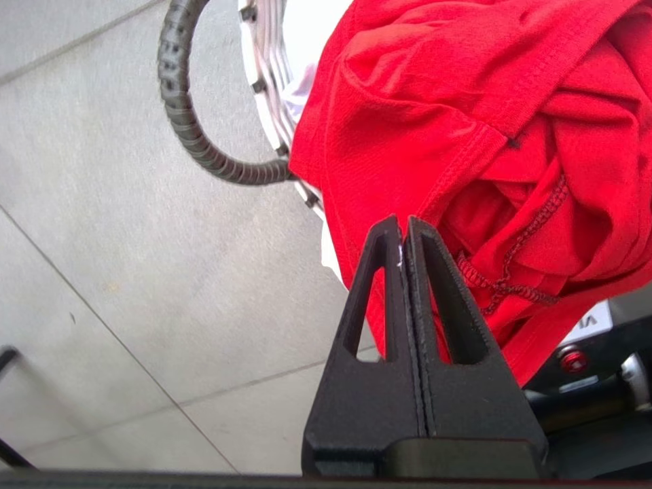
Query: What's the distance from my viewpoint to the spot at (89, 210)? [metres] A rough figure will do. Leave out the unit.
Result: 0.71
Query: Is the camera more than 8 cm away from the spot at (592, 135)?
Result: Yes
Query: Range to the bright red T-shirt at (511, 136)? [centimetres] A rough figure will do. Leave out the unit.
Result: 17
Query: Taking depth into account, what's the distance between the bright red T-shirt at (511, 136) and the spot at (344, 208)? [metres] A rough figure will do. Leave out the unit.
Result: 0.09
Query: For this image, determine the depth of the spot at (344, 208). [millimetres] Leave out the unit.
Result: 222
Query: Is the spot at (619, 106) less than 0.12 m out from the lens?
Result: No
